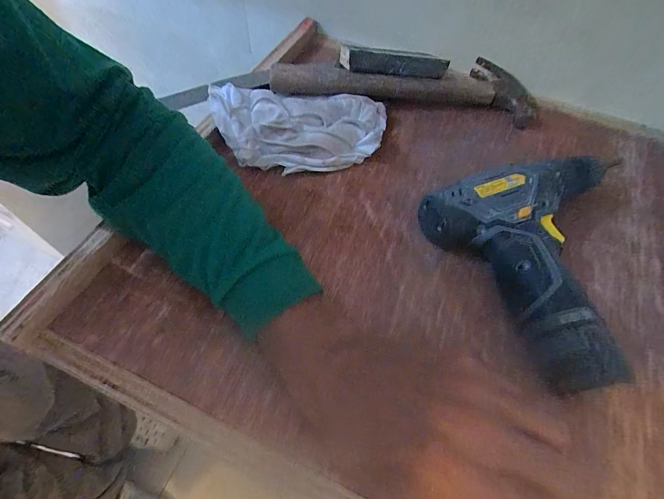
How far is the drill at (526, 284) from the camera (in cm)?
29.2
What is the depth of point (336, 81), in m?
0.416
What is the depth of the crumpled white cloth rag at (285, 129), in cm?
36.7
